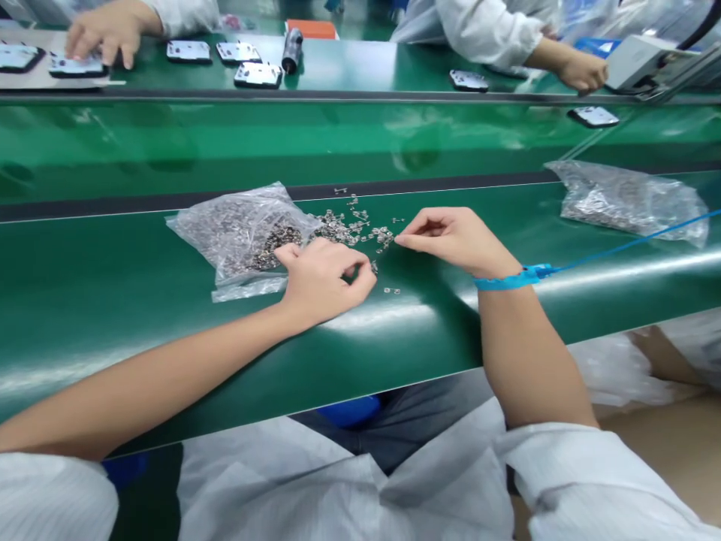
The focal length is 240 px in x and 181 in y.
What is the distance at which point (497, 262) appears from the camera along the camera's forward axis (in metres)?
0.25

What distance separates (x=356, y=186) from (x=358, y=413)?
75.9 centimetres

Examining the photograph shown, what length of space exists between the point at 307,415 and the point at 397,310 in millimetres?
301

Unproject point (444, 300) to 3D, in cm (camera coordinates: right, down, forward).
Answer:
(12.5, 5.9, 36.2)

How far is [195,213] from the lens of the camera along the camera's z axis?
0.913 ft

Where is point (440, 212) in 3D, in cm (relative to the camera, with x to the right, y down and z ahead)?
(8.6, -8.5, 26.4)

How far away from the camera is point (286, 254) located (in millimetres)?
264

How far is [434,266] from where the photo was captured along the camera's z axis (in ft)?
1.28

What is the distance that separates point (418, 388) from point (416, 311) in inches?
9.91

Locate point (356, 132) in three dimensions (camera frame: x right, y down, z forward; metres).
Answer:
(-0.017, -0.702, 0.910)

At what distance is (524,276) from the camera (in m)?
0.24

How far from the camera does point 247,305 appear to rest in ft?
0.93

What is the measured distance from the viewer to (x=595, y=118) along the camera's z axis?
630mm

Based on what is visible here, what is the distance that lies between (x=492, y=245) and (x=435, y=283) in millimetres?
133

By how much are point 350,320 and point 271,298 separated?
0.344 feet

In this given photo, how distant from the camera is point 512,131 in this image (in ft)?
3.89

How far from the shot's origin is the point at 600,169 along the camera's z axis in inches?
19.94

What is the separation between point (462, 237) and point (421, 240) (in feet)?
0.14
